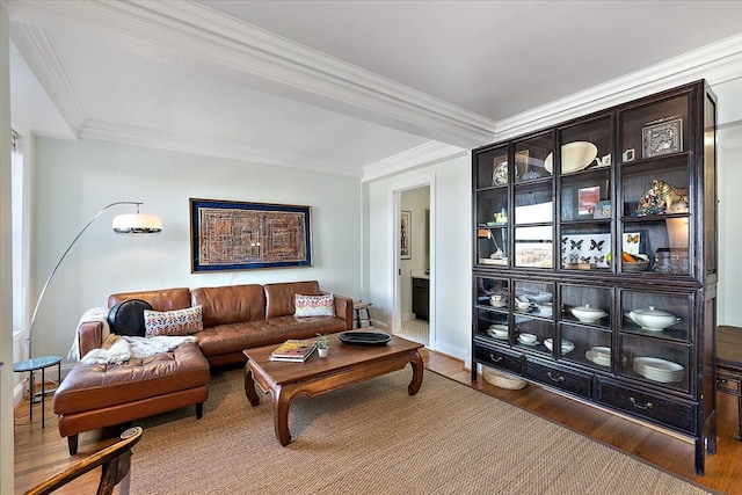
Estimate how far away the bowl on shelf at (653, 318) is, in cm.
218.0
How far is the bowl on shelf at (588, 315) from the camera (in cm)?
249.0
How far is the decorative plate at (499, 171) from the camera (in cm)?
311.1
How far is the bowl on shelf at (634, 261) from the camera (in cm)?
224.8
